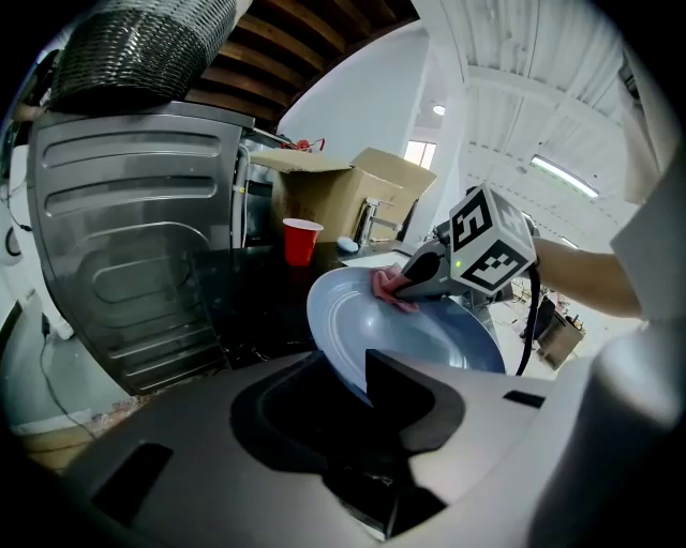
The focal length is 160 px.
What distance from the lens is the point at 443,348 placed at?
0.193 meters

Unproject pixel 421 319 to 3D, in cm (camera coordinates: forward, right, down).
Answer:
(24.0, 12.4, 7.2)

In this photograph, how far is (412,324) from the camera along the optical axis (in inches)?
8.93

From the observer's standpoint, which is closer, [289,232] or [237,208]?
[289,232]

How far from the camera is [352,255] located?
1.506 feet

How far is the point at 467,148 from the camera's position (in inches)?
91.99

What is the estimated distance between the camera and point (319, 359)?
8.9cm

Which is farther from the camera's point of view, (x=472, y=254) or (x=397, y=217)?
(x=397, y=217)

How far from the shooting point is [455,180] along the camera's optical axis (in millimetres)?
3343

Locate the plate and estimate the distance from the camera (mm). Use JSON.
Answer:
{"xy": [413, 334], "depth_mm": 210}

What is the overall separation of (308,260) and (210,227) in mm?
275

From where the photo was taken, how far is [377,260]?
50.2cm

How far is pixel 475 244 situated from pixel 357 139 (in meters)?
1.427

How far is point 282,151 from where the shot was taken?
1.608ft

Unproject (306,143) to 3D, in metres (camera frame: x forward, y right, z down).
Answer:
(0.666, -0.190, -0.651)

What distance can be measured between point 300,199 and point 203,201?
384 millimetres

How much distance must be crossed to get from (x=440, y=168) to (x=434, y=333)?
198.3cm

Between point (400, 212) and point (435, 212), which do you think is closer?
point (400, 212)
